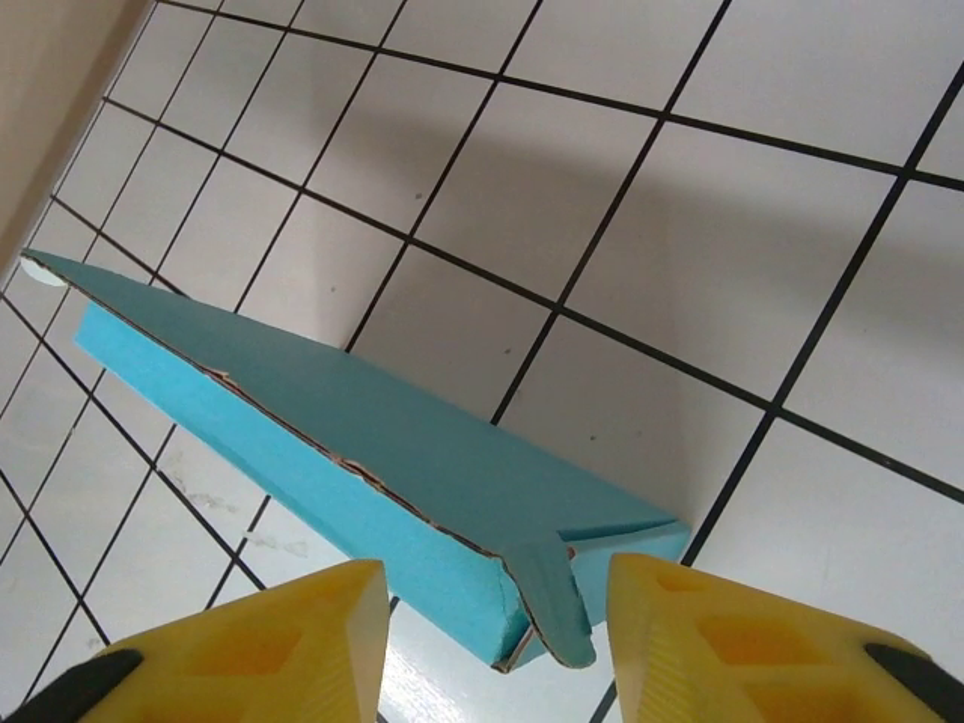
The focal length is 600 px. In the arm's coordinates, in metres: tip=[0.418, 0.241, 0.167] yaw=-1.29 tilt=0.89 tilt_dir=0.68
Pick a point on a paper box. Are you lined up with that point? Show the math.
Paper box: pixel (497, 538)
Going straight down, the gripper lands at: (530, 585)
Gap right in the image ~ -0.006 m
Gap up in the image ~ 0.008 m
Image right, in the arm's axes = (cos(yaw), sin(yaw)) = (cos(-1.29), sin(-1.29)) = (0.277, -0.961)
Image up, in the arm's axes = (-sin(yaw), cos(yaw)) = (0.961, 0.277)
Move = gap right * image right + gap up * image up = -0.006 * (0.277, -0.961) + 0.008 * (0.961, 0.277) = (0.006, 0.008) m
Target = tip + move = (0.418, 0.241) + (0.006, 0.008) = (0.424, 0.249) m
Length of the move = sqrt(0.006**2 + 0.008**2) = 0.010 m
Lined up (within 0.02 m)? 0.010 < 0.02, so yes
